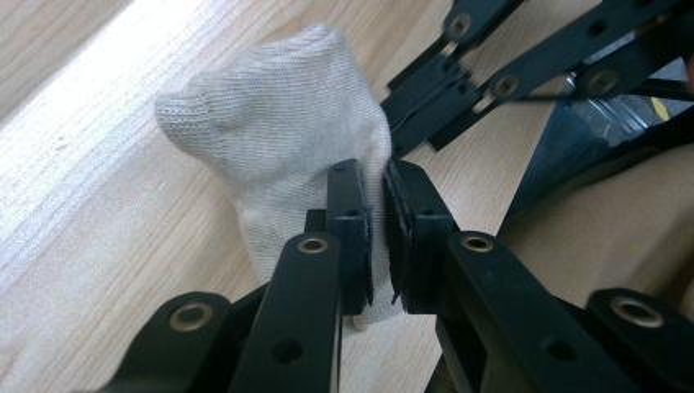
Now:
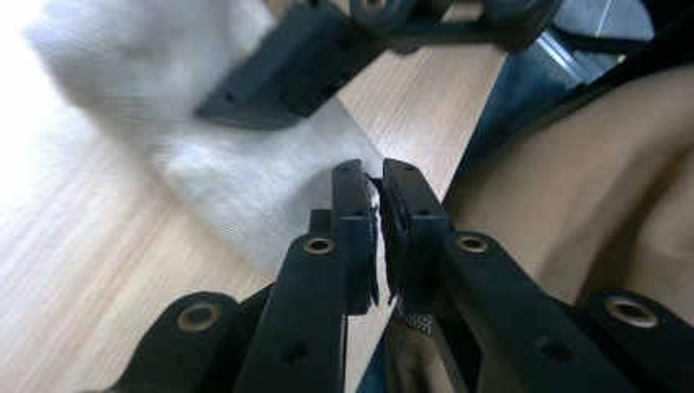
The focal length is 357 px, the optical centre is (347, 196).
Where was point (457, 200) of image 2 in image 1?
hidden
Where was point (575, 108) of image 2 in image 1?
[619, 168]
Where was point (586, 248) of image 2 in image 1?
hidden
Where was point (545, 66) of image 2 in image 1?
[591, 122]
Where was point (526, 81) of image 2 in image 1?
[570, 136]
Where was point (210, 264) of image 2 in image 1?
hidden
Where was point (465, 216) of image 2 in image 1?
hidden
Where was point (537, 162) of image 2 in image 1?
[581, 218]
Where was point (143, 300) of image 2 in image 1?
hidden
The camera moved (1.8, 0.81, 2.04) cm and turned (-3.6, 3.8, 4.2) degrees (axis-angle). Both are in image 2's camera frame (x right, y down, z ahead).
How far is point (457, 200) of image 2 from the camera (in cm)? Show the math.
In image 1: hidden, so can't triangulate
Depth: about 19.7 cm
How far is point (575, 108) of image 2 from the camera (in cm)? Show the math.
In image 1: (619, 168)
Lens distortion: small
With the camera's turn undone = (619, 168) rotated by (3.6, -3.8, -4.2) degrees = (582, 129)
Parallax in y = 129 - 108 = 21 px
Pixels from centre = 129 - 196 = -67 px
Depth = (focal length * move down - pixels from centre * move ahead) / parallax = (357 * 0.81 - (-67) * 2.04) / 21 = (289.17 - (-136.68)) / 21 = 425.85 / 21 = 20.3 cm
